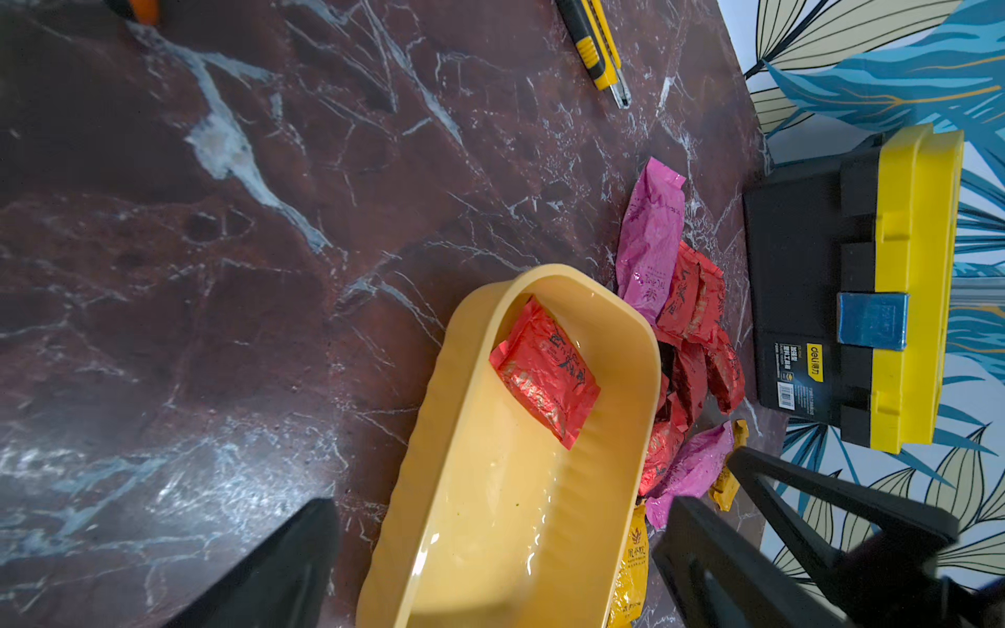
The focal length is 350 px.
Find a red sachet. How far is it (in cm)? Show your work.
Position in the image: (546, 376)
Endpoints: (518, 400), (577, 350)
Apparent size = √((577 - 518)² + (400 - 350)²) = 77 px
Physical size ≈ 5.4 cm
Depth = focal length × physical size / apparent size = 350 × 5.4 / 77 = 24.5 cm
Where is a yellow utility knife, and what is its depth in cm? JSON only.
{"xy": [609, 77], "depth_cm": 27.9}
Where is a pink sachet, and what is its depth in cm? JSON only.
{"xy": [654, 216], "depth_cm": 30.4}
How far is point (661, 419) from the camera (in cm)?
34.9
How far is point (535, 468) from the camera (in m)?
0.274
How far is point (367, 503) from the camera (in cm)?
20.2
